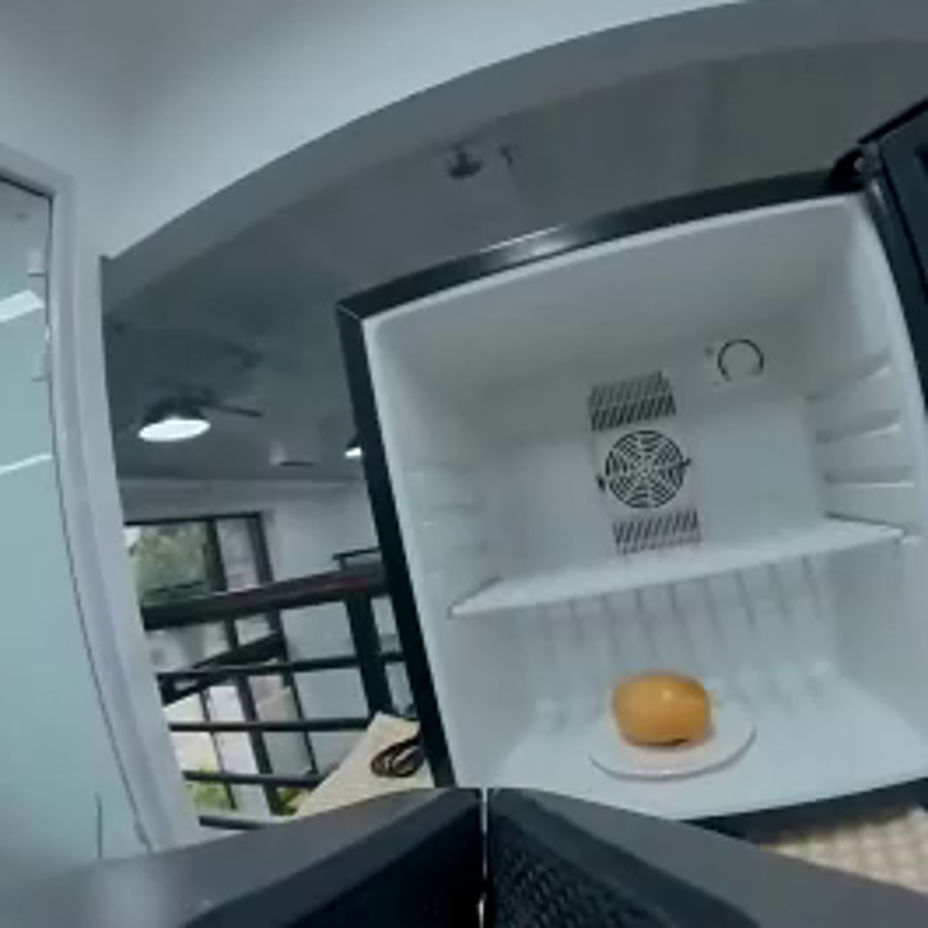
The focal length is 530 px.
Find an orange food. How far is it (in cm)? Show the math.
Position in the image: (656, 709)
Opposite edges: (614, 710), (709, 710)
Span in pixels = 709 - 614 = 95 px
True span ≈ 8.1 cm
Distance = focal length * true span / span in pixels = 530 * 8.1 / 95 = 45.2 cm
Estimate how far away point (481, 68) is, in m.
1.044
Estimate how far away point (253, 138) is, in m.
1.265
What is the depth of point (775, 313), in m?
0.441
